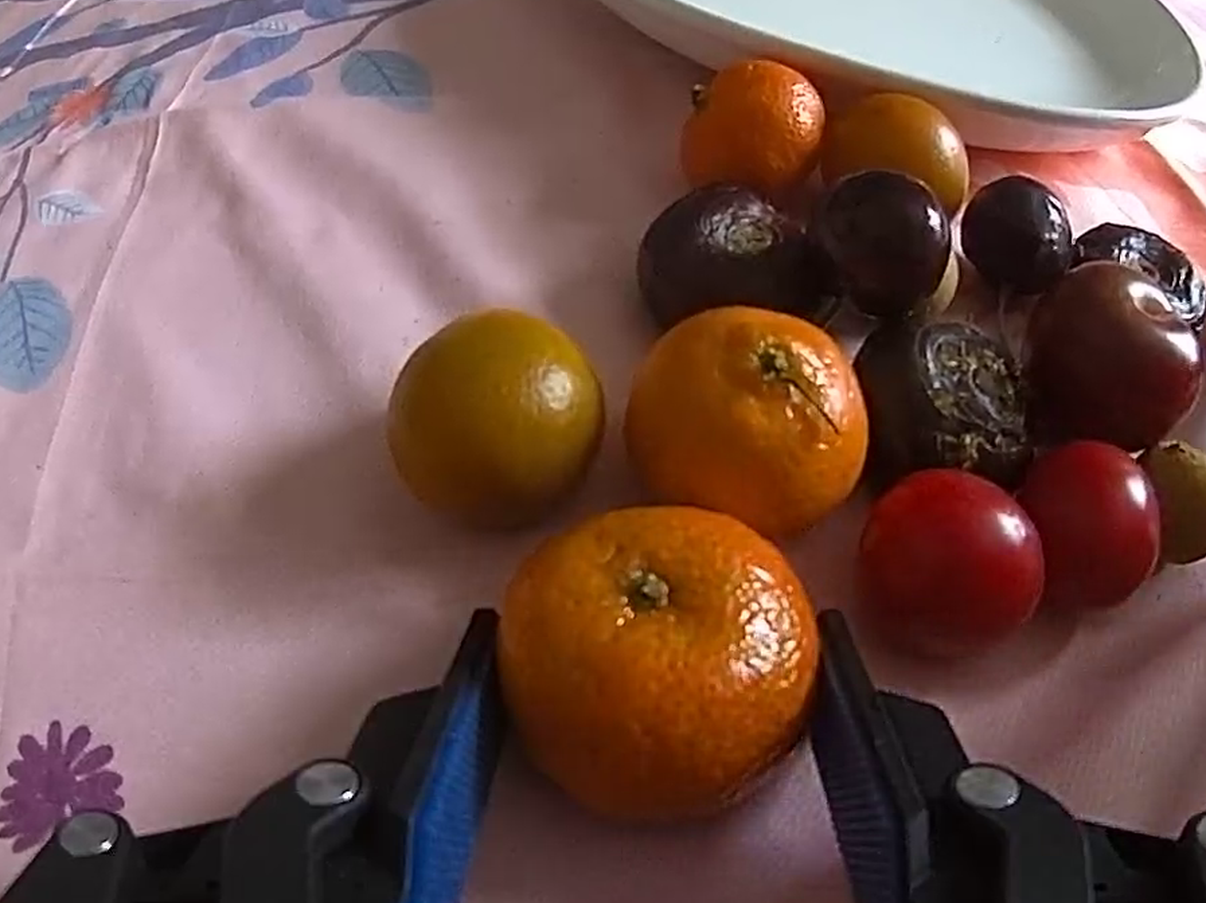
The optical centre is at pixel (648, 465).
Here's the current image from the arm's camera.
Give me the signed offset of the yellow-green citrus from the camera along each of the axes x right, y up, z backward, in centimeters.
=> -2.4, 0.0, -12.3
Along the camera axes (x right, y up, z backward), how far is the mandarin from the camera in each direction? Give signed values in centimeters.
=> 0.1, -2.9, -9.6
